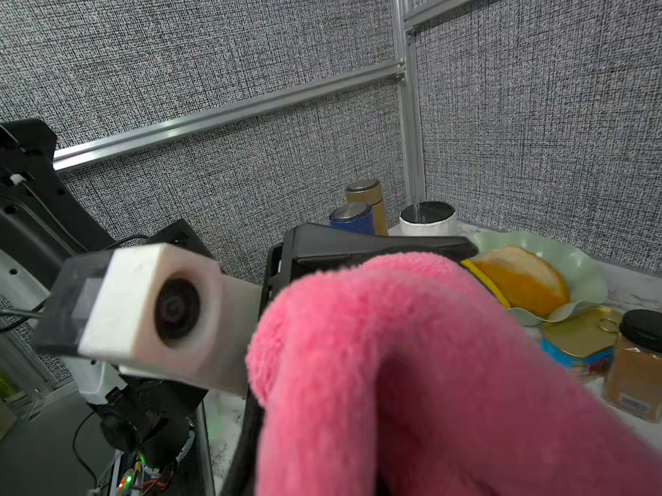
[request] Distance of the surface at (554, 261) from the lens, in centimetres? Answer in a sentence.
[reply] The surface at (554, 261) has a depth from the camera of 49.2cm.
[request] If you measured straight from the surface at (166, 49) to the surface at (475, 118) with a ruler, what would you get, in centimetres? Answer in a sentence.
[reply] The 3D distance between the surface at (166, 49) and the surface at (475, 118) comes to 67.4cm.
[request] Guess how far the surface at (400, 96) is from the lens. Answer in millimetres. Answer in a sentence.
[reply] Along the camera's viewing axis, the surface at (400, 96) is 753mm out.
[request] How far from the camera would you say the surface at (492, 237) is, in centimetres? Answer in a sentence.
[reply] Seen from the camera, the surface at (492, 237) lies at a depth of 56.0cm.
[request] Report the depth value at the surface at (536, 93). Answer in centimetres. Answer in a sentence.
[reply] The estimated depth of the surface at (536, 93) from the camera is 54.9cm.
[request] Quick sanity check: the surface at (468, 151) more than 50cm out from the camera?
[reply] Yes
